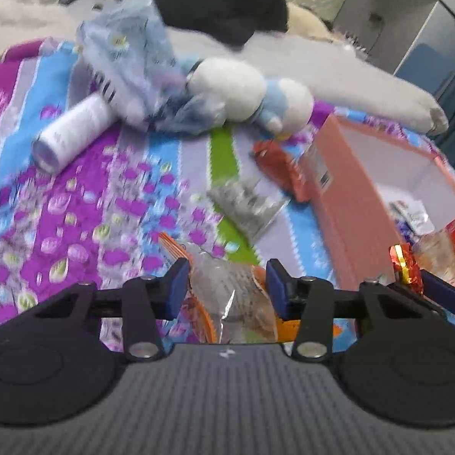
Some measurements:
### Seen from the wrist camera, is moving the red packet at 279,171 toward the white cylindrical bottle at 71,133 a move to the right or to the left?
left

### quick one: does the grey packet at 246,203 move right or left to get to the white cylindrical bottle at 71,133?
left

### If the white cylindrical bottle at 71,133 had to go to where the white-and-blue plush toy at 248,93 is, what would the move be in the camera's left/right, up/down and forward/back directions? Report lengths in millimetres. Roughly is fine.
right 235 / up 91 / forward 130

